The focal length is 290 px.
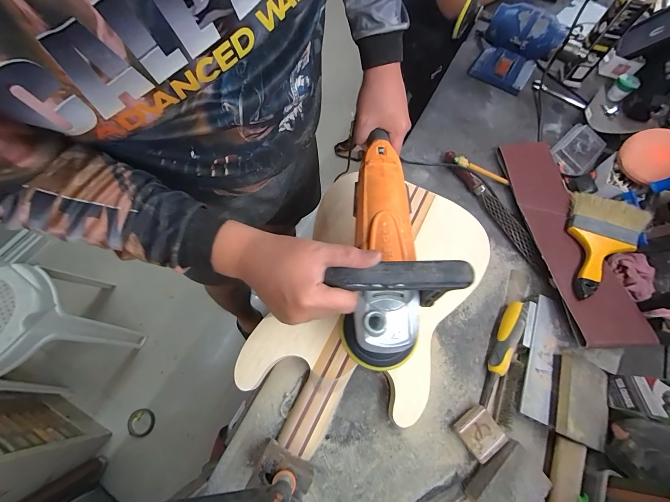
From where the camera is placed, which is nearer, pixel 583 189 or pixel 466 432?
pixel 466 432

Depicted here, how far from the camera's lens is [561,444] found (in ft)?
1.383

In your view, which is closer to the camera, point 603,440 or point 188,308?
point 603,440

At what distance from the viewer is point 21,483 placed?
78.0cm

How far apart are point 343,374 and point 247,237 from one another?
10.09 inches

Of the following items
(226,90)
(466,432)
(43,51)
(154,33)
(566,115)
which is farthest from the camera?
(566,115)

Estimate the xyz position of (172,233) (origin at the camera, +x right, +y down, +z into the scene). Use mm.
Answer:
(-164, -18, 292)

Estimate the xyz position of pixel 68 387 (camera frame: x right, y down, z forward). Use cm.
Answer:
(-101.5, 52.2, 110.4)

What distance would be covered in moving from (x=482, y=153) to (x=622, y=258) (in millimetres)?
334

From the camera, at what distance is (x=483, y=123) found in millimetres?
703

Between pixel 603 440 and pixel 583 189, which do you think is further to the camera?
pixel 583 189

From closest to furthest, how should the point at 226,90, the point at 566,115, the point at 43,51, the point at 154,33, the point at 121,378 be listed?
the point at 43,51 → the point at 154,33 → the point at 226,90 → the point at 566,115 → the point at 121,378

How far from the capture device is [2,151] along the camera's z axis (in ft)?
0.730

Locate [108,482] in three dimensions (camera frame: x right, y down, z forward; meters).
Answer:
(-0.756, 0.775, 0.968)

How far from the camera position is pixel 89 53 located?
0.554ft

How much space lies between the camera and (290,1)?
0.771ft

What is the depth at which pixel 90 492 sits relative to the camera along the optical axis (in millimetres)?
908

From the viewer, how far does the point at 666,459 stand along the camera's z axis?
405 mm

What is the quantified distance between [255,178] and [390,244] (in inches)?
8.14

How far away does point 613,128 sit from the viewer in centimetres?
68.7

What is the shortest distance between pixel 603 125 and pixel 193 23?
0.903 m

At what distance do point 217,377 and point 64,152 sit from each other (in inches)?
42.90

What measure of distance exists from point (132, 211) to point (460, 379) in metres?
0.513
